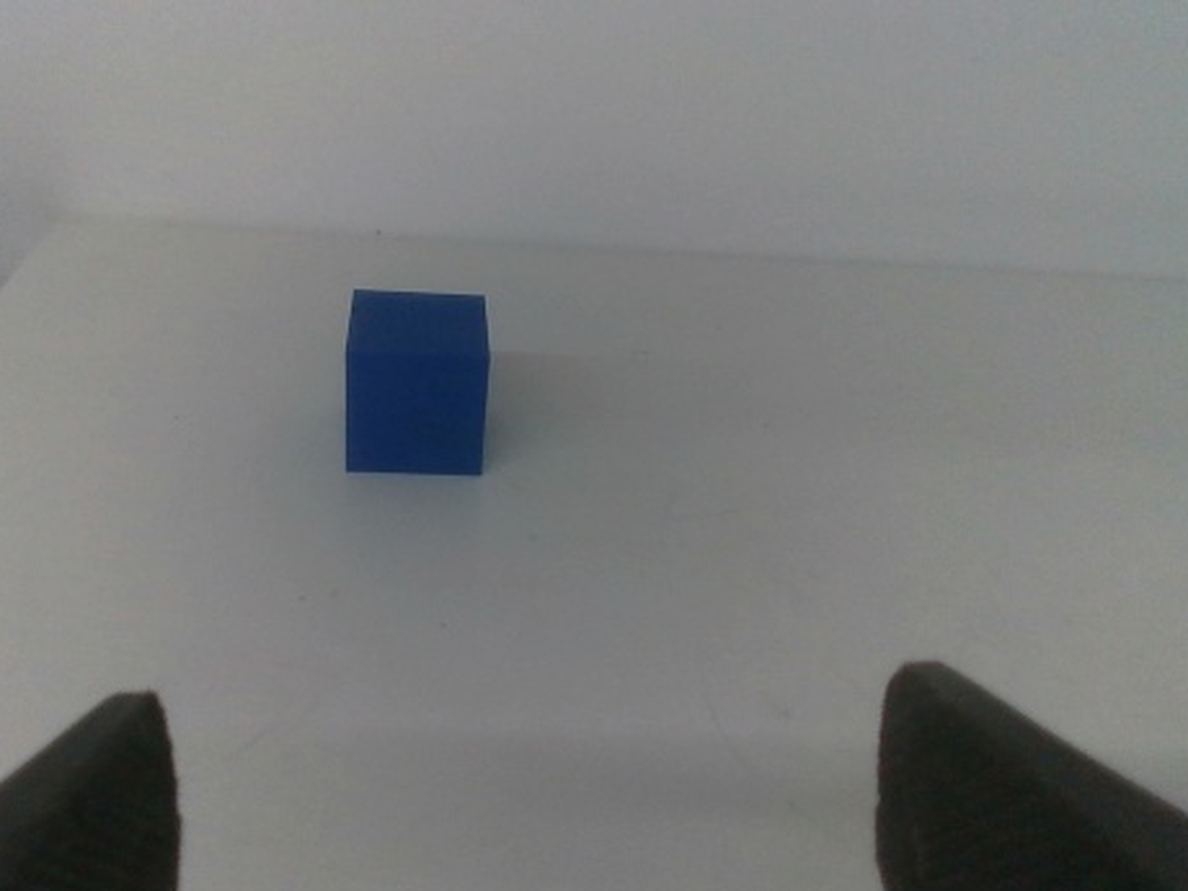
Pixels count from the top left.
- I want to know how far the blue cube is from the camera. Give it in meters. Answer in a sentence.
- The depth is 0.414 m.
- What does the blue cube measure across (meters)? Tell me briefly.
- 0.051 m wide.
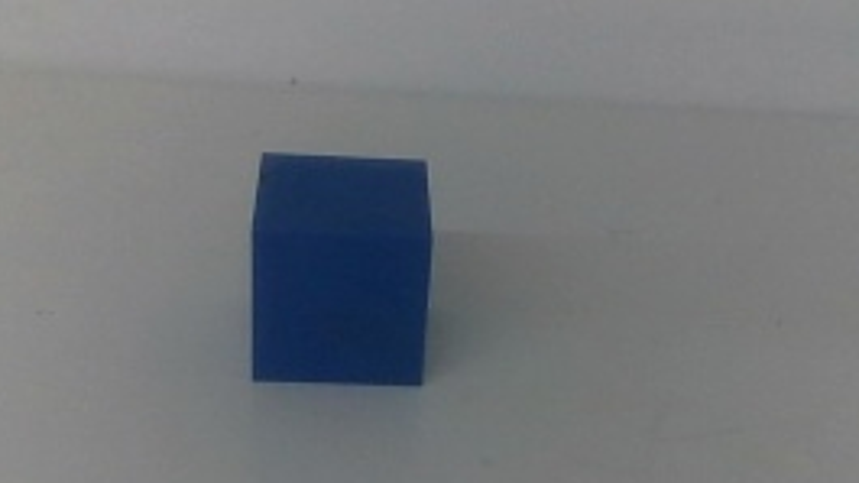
- I want to know how far the blue cube is from the camera. Give it in meters. Answer in a sentence.
- The depth is 0.414 m.
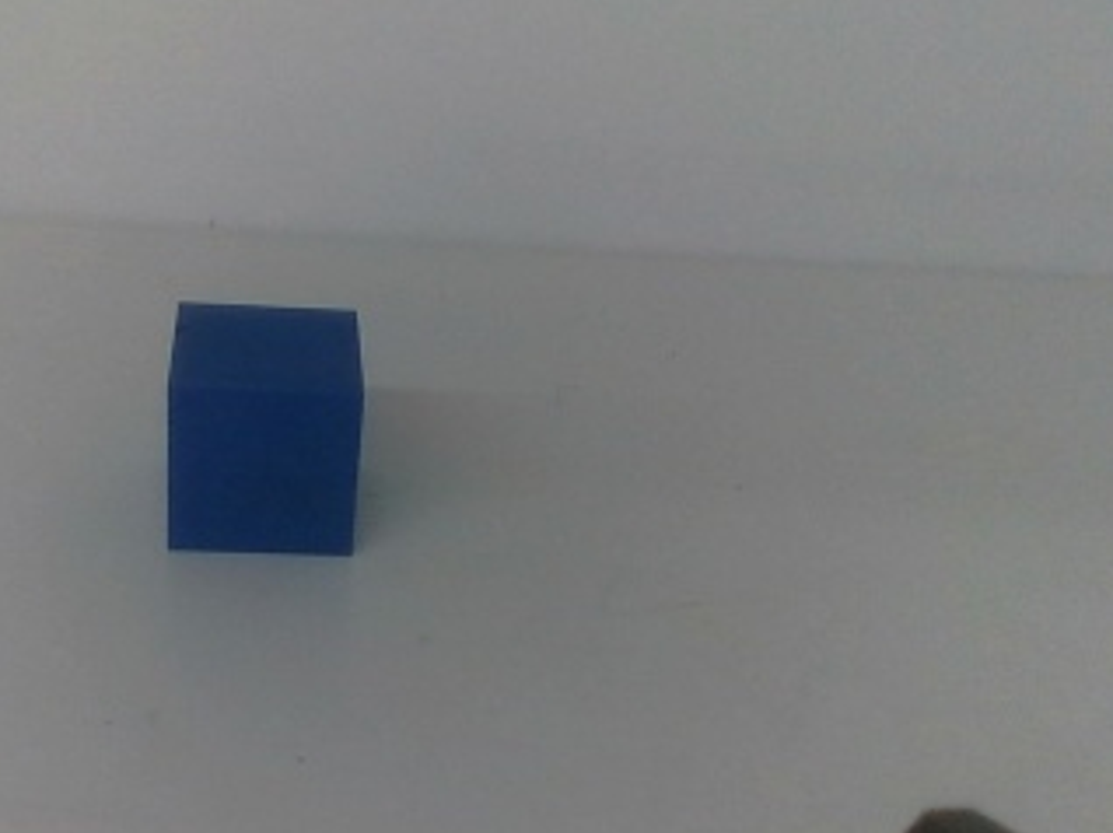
- I want to know how far the blue cube is from the camera. Give it in meters. Answer in a sentence.
- The depth is 0.414 m.
